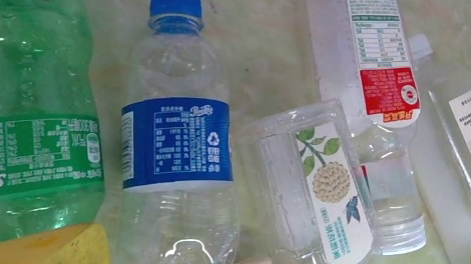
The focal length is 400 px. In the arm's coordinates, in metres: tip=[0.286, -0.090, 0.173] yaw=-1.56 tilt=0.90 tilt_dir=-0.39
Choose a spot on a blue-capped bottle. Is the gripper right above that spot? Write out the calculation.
Blue-capped bottle: at (179, 213)
Where the gripper would land: (191, 217)
Gap right in the picture ≈ -0.006 m
Gap up in the picture ≈ 0.001 m
Picture right, in the arm's axes = (cos(yaw), sin(yaw)) = (cos(-1.56), sin(-1.56)) = (0.011, -1.000)
Picture up, in the arm's axes = (-sin(yaw), cos(yaw)) = (1.000, 0.011)
Move = gap right · picture right + gap up · picture up = -0.006 · (0.011, -1.000) + 0.001 · (1.000, 0.011) = (0.001, 0.006) m
New position = tip + move = (0.286, -0.090) + (0.001, 0.006) = (0.287, -0.084) m
Distance to move = √(0.001² + 0.006²) = 0.006 m
Lined up (within 0.02 m)? 0.006 < 0.02, so yes
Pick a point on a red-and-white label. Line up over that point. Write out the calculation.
Red-and-white label: at (391, 97)
Where the gripper would land: (191, 217)
Gap right in the picture ≈ 0.117 m
Gap up in the picture ≈ 0.074 m
Picture right, in the arm's axes = (cos(yaw), sin(yaw)) = (cos(-1.56), sin(-1.56)) = (0.011, -1.000)
Picture up, in the arm's axes = (-sin(yaw), cos(yaw)) = (1.000, 0.011)
Move = gap right · picture right + gap up · picture up = 0.117 · (0.011, -1.000) + 0.074 · (1.000, 0.011) = (0.075, -0.116) m
New position = tip + move = (0.286, -0.090) + (0.075, -0.116) = (0.361, -0.206) m
Distance to move = √(0.075² + (-0.116)²) = 0.138 m
Already lined up (within 0.02 m)? 0.138 ≥ 0.02, so no
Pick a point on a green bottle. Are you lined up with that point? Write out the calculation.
Green bottle: at (32, 142)
Where the gripper would land: (191, 217)
Gap right in the picture ≈ -0.071 m
Gap up in the picture ≈ 0.029 m
Picture right, in the arm's axes = (cos(yaw), sin(yaw)) = (cos(-1.56), sin(-1.56)) = (0.011, -1.000)
Picture up, in the arm's axes = (-sin(yaw), cos(yaw)) = (1.000, 0.011)
Move = gap right · picture right + gap up · picture up = -0.071 · (0.011, -1.000) + 0.029 · (1.000, 0.011) = (0.028, 0.071) m
New position = tip + move = (0.286, -0.090) + (0.028, 0.071) = (0.314, -0.019) m
Distance to move = √(0.028² + 0.071²) = 0.076 m
Lined up (within 0.02 m)? 0.076 ≥ 0.02, so no
